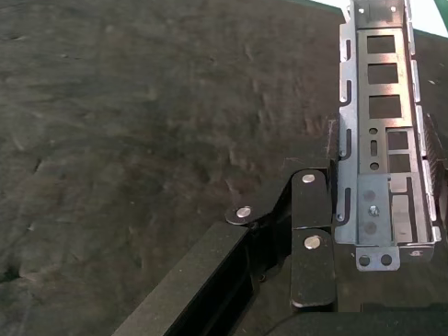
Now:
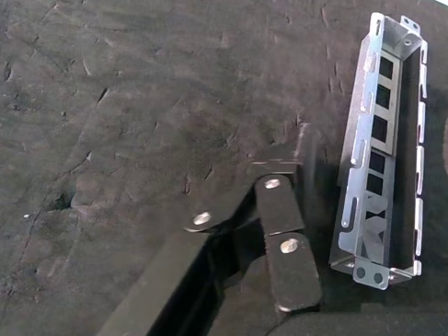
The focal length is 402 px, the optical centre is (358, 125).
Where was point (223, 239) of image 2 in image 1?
on the gripper
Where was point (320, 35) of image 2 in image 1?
[245, 70]
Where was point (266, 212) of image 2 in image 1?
on the gripper
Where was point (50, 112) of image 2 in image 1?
out of view
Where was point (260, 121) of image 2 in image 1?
[194, 164]
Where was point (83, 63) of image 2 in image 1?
[13, 139]
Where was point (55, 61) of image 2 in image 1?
out of view
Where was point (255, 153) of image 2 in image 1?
[191, 195]
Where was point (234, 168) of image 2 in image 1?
[172, 212]
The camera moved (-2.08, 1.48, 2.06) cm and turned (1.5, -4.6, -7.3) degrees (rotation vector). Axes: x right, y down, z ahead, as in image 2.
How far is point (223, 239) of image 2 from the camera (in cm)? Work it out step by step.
Match in image 1: it moves with the camera, so can't triangulate
Estimated depth: about 10.0 cm
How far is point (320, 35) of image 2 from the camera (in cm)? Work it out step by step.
Match in image 1: (245, 70)
Lens distortion: small
Corrected for the turn = (245, 70) rotated by (-1.5, 4.6, 7.3) degrees = (286, 70)
Parallax in y = 70 - 35 = 35 px
Pixels from centre = 70 - 125 = -55 px
Depth = (focal length * move down - pixels from centre * move ahead) / parallax = (402 * 1.48 - (-55) * 2.06) / 35 = (594.96 - (-113.3)) / 35 = 708.26 / 35 = 20.2 cm
